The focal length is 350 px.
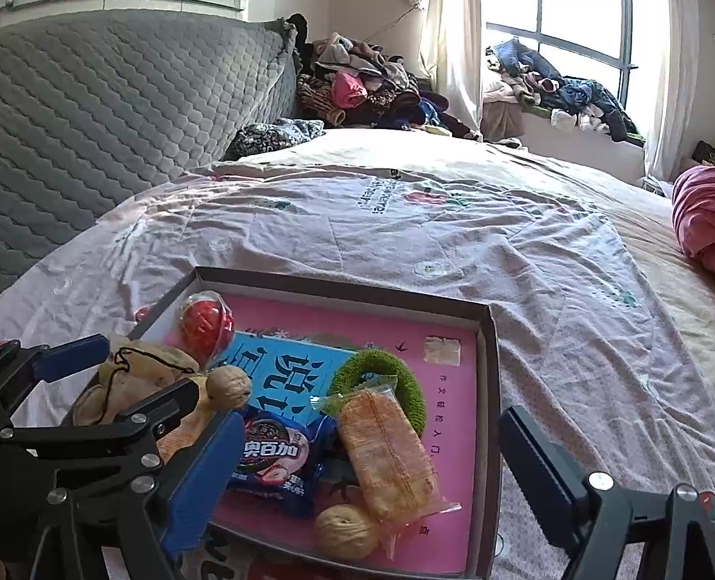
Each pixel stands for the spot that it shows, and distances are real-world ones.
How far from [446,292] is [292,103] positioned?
1448 mm

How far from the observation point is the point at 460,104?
6.314 ft

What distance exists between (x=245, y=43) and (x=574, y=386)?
148.3 cm

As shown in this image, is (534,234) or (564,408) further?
(534,234)

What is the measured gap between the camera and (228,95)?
995 mm

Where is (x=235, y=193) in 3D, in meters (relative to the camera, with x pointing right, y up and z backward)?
(-0.229, 0.184, -0.600)

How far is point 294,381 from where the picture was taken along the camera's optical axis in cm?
25.6

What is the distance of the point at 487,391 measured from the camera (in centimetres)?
23.5

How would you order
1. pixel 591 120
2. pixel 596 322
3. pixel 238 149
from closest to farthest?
pixel 596 322
pixel 238 149
pixel 591 120

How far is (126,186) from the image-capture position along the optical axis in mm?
685

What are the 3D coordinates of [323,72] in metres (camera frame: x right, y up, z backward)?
(-0.185, 1.124, -1.511)

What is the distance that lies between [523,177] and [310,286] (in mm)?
792

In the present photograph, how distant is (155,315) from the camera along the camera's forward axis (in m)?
0.291

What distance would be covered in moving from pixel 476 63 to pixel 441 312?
229.9cm

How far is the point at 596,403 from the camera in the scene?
0.223m

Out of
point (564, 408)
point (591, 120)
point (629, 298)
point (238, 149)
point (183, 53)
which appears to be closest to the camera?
point (564, 408)

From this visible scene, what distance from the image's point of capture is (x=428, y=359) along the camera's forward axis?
27.5cm

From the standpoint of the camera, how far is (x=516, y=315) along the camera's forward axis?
1.023ft

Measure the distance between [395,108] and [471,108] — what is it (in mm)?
727

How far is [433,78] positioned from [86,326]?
92.77 inches

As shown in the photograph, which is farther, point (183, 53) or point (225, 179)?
point (183, 53)

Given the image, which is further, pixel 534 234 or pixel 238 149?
pixel 238 149

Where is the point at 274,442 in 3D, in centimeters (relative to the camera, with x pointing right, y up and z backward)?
(-5.0, -8.9, -18.5)
